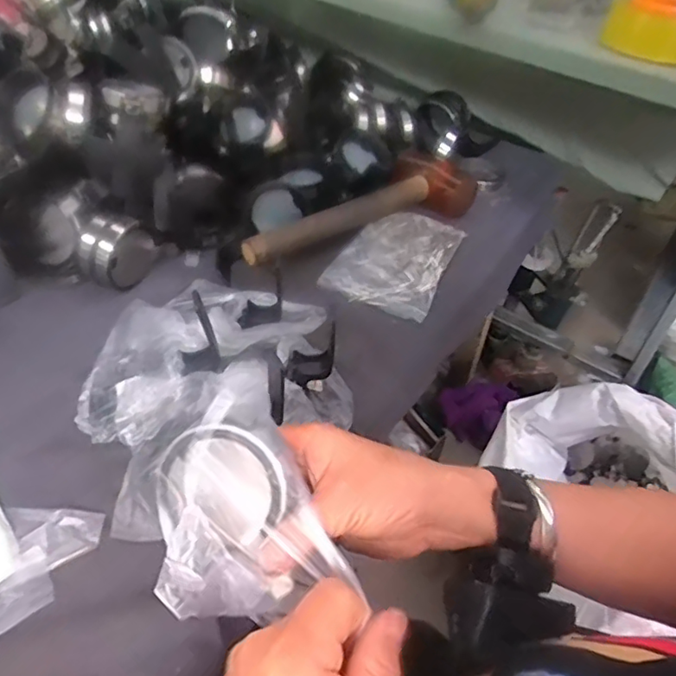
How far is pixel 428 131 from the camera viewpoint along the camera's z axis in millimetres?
791

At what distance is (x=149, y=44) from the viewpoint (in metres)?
0.554

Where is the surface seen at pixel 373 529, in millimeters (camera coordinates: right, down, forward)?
(19, 100, 297)

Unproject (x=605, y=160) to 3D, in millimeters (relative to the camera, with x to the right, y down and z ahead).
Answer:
(373, -247, 762)

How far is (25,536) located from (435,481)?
27.4 centimetres

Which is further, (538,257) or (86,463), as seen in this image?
(538,257)

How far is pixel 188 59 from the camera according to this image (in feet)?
1.896

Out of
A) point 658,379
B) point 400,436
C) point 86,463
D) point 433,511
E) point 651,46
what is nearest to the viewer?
point 433,511

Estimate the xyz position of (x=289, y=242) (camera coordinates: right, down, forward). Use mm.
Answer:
(-48, -94, 552)

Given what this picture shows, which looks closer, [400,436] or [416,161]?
[416,161]

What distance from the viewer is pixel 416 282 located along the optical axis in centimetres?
57.7

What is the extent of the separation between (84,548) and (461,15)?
74.4 cm

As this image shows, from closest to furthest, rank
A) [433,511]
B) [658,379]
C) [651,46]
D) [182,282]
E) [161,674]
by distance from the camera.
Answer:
[433,511]
[161,674]
[182,282]
[651,46]
[658,379]

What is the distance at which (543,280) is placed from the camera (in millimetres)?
1036

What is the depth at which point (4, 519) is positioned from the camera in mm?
392

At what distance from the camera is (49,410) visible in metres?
0.458

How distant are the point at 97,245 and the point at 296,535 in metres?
0.351

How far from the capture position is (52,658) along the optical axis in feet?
1.091

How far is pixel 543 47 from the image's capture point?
0.664 m

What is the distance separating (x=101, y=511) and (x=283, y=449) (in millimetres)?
177

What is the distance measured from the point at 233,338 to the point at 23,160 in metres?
0.257

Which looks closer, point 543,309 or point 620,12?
point 620,12

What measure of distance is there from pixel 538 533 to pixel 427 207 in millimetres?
452
